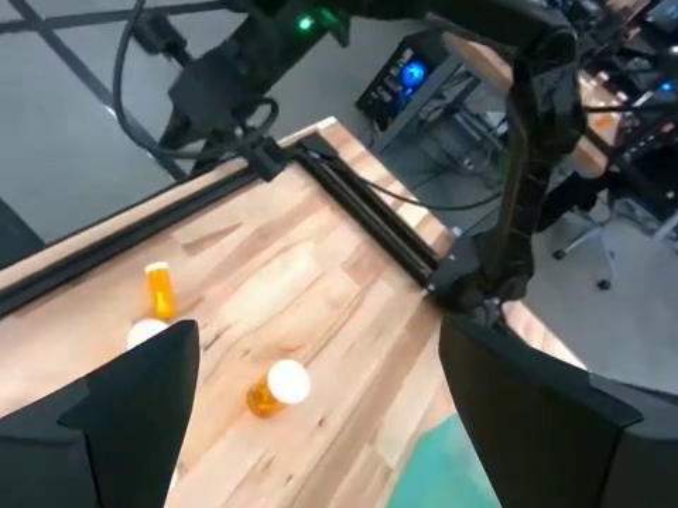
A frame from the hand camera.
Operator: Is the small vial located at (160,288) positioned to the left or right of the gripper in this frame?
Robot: left
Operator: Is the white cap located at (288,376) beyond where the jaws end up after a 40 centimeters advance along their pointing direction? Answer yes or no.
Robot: no
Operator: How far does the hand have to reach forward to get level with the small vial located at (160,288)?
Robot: about 369 millimeters
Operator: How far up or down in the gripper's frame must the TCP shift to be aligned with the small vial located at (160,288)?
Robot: 149 millimeters down
